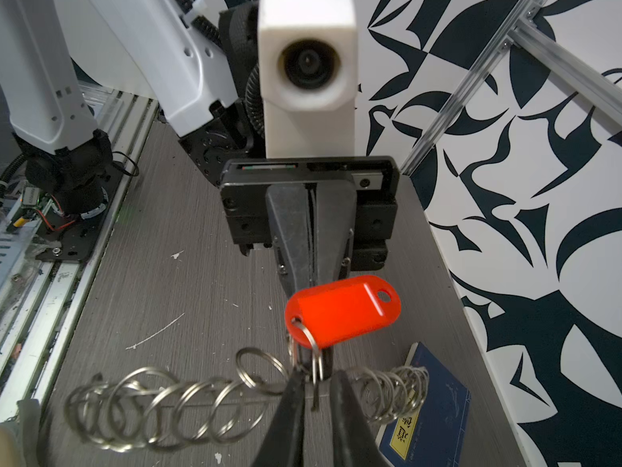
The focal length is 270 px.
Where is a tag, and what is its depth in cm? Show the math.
Location: (346, 308)
Edges: (287, 328), (395, 290)
Size in the image = √((395 - 287)² + (328 - 290)²) = 114 px
Physical size ≈ 4.5 cm
Distance = focal length × physical size / size in the image = 270 × 4.5 / 114 = 10.7 cm
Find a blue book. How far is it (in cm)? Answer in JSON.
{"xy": [423, 439], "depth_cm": 41.4}
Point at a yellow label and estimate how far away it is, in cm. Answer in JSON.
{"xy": [397, 439], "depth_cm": 40.0}
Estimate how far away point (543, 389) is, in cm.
48.4
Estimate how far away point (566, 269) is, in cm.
47.6
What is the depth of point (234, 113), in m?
0.22
